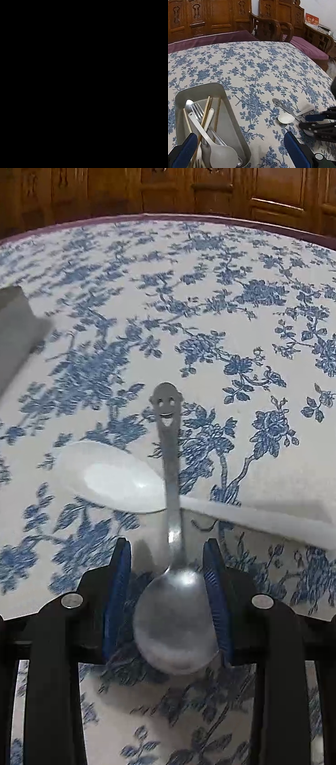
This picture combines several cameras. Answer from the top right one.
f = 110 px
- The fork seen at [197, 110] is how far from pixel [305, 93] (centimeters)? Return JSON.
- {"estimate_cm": 34.7}
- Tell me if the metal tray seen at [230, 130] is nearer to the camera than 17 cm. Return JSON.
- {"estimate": false}
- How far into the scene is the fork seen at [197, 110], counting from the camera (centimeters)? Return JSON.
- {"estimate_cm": 26.0}
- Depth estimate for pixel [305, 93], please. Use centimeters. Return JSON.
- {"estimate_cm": 37.3}
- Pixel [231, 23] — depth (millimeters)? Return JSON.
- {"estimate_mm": 1118}
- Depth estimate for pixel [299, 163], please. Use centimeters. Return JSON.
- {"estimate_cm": 7.2}
